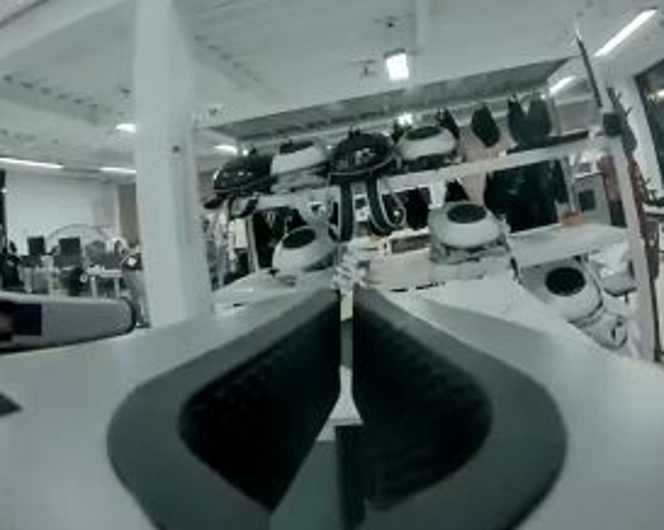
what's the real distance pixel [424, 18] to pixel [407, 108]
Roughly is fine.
The distance separating pixel [424, 18] and pixel [407, 108] is roughly 1.0 metres.

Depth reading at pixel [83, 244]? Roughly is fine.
From the lens, pixel [83, 244] is about 5.7 metres away.

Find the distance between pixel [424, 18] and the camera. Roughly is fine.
The camera's distance to pixel [424, 18] comes out to 2.3 metres.

